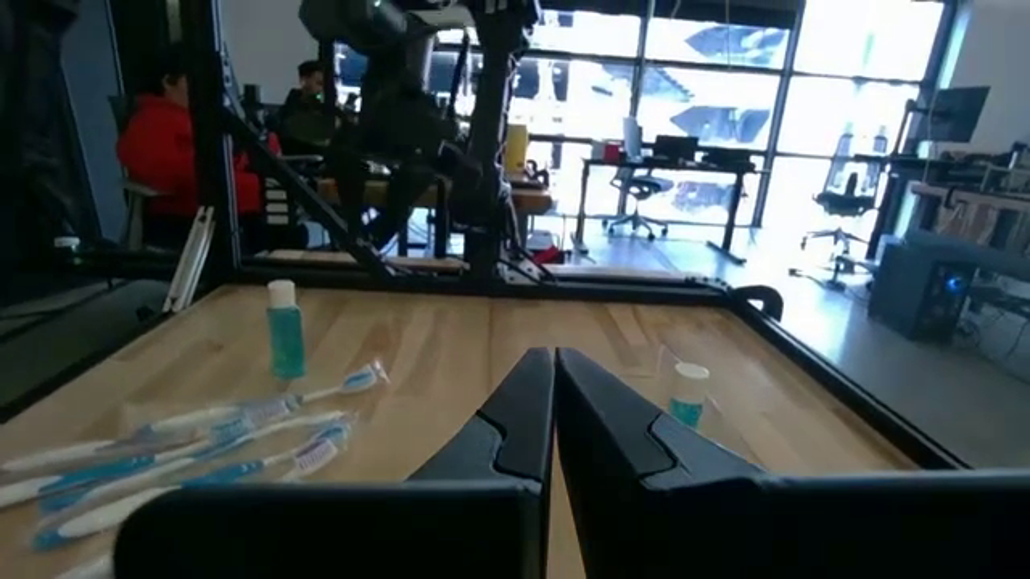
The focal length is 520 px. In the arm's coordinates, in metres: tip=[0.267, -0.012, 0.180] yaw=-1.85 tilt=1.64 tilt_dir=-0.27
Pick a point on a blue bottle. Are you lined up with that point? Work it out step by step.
Blue bottle: pixel (284, 312)
Going straight down, the gripper lands: below the image
Error right in the image ≈ -0.216 m
Error up in the image ≈ 0.348 m
Image right, in the arm's axes = (cos(yaw), sin(yaw)) = (cos(-1.85), sin(-1.85)) = (-0.276, -0.961)
Image up, in the arm's axes = (-sin(yaw), cos(yaw)) = (0.961, -0.276)
Move = error right * image right + error up * image up = -0.216 * (-0.276, -0.961) + 0.348 * (0.961, -0.276) = (0.394, 0.112) m
New position = tip + move = (0.267, -0.012) + (0.394, 0.112) = (0.661, 0.100) m
Length of the move = sqrt(0.394^2 + 0.112^2) = 0.410 m
Lined up (within 0.02 m)? 0.410 >= 0.02, so no
